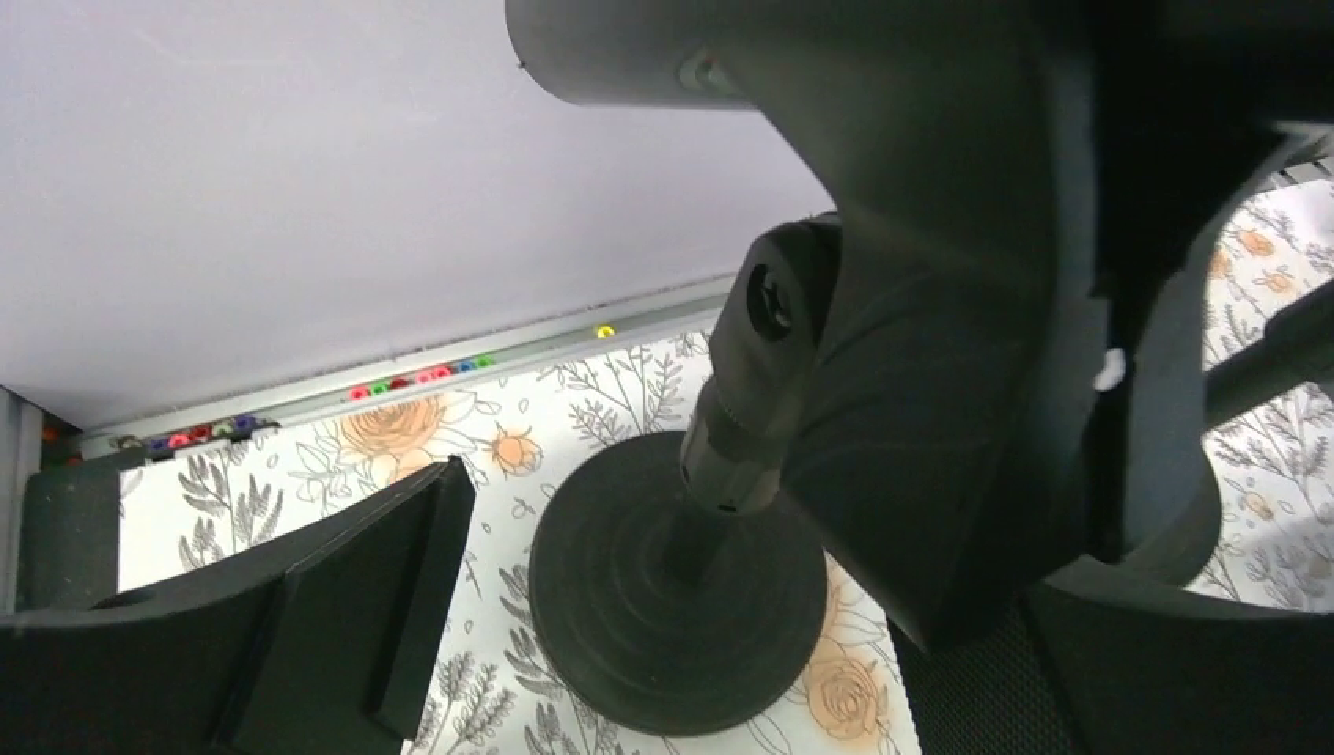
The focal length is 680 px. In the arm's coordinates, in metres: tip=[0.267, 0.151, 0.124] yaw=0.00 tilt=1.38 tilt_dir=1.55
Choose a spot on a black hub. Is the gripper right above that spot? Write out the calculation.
Black hub: at (678, 651)
Going straight down, the gripper lands at: (660, 469)
Error right in the image: about 0.017 m
Error up in the image: about -0.024 m
Image right, in the arm's axes = (cos(yaw), sin(yaw)) = (cos(0.00), sin(0.00)) = (1.000, 0.000)
Image up, in the arm's axes = (-sin(yaw), cos(yaw)) = (0.000, 1.000)
Move = error right * image right + error up * image up = 0.017 * (1.000, 0.000) + (-0.024) * (0.000, 1.000) = (0.017, -0.024) m
Target = tip + move = (0.267, 0.151) + (0.017, -0.024) = (0.284, 0.127) m
Length of the move = sqrt(0.017^2 + (-0.024)^2) = 0.029 m
Lined up (within 0.02 m)? 0.029 >= 0.02, so no
